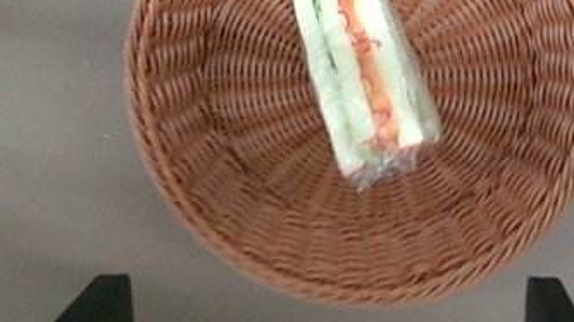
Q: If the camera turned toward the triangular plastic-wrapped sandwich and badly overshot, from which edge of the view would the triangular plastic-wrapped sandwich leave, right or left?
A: left
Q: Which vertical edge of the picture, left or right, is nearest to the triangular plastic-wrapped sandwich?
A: right
